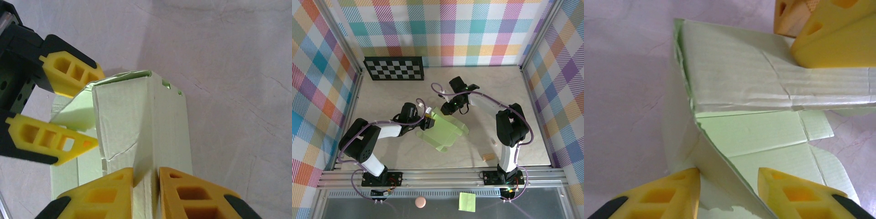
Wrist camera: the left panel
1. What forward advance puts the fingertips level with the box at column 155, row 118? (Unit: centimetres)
1.3 cm.
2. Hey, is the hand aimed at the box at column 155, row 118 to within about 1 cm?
Nope.
